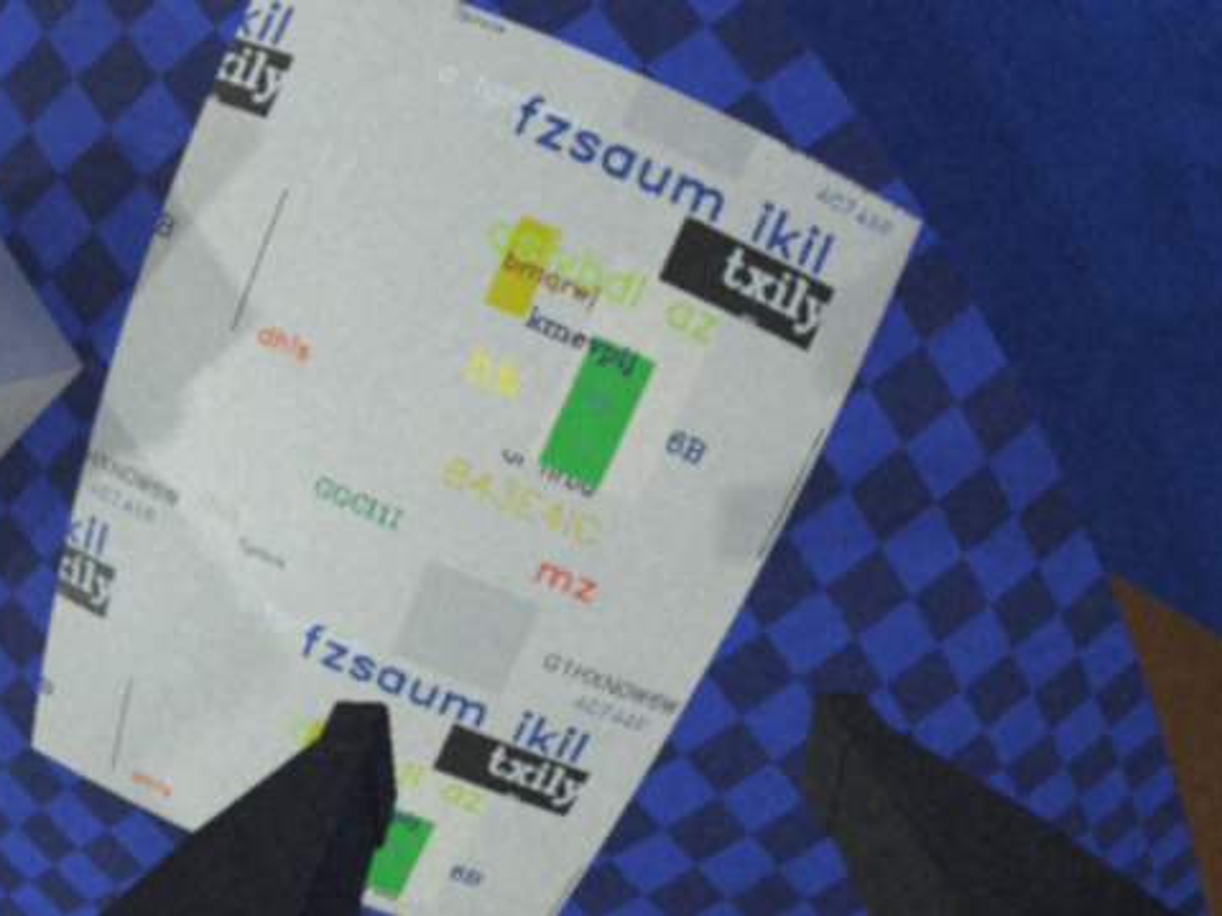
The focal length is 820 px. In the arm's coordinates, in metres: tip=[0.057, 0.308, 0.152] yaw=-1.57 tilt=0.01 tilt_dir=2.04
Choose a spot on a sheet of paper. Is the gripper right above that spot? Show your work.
Sheet of paper: pixel (450, 435)
Going straight down, the gripper lands at: (579, 552)
Offset right in the image ≈ -0.037 m
Offset up in the image ≈ 0.036 m
Image right, in the arm's axes = (cos(yaw), sin(yaw)) = (cos(-1.57), sin(-1.57)) = (0.001, -1.000)
Image up, in the arm's axes = (-sin(yaw), cos(yaw)) = (1.000, 0.001)
Move = offset right × image right + offset up × image up = -0.037 × (0.001, -1.000) + 0.036 × (1.000, 0.001) = (0.036, 0.037) m
New position = tip + move = (0.057, 0.308) + (0.036, 0.037) = (0.093, 0.345) m
Length of the move = √(0.036² + 0.037²) = 0.052 m
Lined up (within 0.02 m)? 0.052 ≥ 0.02, so no
